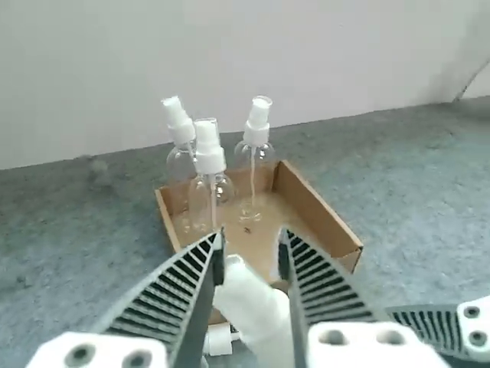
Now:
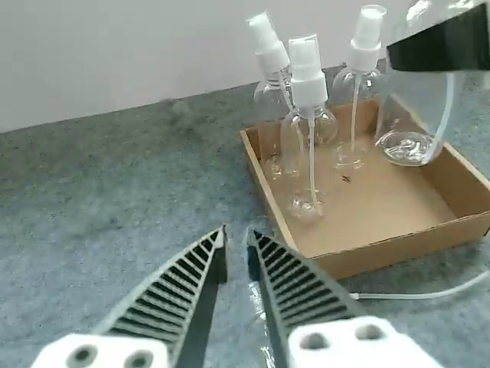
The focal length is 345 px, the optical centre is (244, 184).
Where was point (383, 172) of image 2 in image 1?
[278, 224]
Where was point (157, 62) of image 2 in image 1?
[75, 122]
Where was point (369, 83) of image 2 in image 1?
[262, 154]
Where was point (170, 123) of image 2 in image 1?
[87, 180]
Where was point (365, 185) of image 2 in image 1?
[264, 236]
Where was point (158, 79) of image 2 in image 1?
[75, 137]
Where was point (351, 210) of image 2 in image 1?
[252, 259]
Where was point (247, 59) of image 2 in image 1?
[164, 122]
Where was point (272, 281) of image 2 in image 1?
on the gripper
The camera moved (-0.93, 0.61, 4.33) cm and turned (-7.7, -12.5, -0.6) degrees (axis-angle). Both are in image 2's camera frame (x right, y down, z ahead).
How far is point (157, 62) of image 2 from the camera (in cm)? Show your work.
Match in image 1: (75, 122)
Lens distortion: small
Without the rotation = (75, 122) rotated by (7.7, 12.5, 0.6) degrees = (158, 78)
Shift in y = 78 - 62 = 16 px
Pixels from centre = 78 - 184 = -106 px
Depth = (focal length * move down - pixels from centre * move ahead) / shift = (345 * 0.61 - (-106) * 4.33) / 16 = (210.45 - (-458.98)) / 16 = 669.43 / 16 = 41.8 cm
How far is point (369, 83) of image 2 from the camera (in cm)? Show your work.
Match in image 1: (262, 154)
Lens distortion: small
Without the rotation = (262, 154) rotated by (7.7, 12.5, 0.6) degrees = (342, 105)
Shift in x = 342 - 369 = -27 px
Pixels from centre = 342 - 244 = 98 px
Depth = (focal length * move right - pixels from centre * move ahead) / shift = (345 * (-0.93) - 98 * 4.33) / (-27) = (-320.85 - 424.34) / (-27) = -745.19 / (-27) = 27.6 cm
